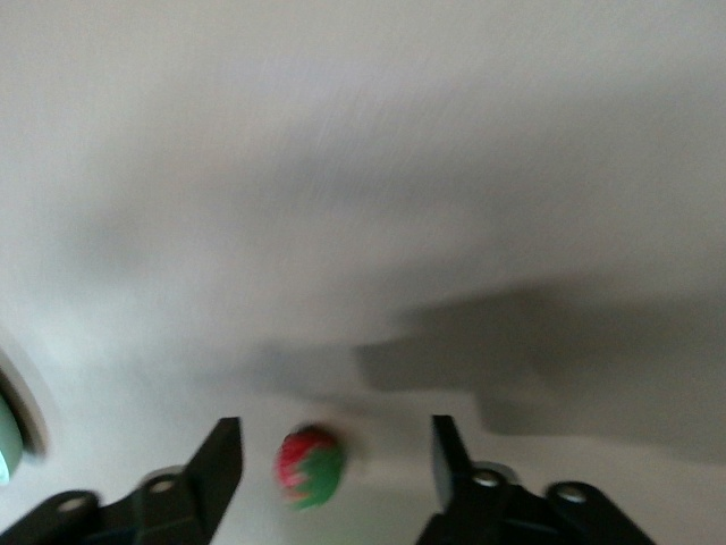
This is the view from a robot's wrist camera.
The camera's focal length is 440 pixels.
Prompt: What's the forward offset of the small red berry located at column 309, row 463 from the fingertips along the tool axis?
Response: The small red berry located at column 309, row 463 is 2.5 cm ahead.

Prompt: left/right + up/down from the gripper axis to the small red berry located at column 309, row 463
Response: The in-plane displacement from the gripper axis to the small red berry located at column 309, row 463 amounts to 1.4 cm left and 2.6 cm down.

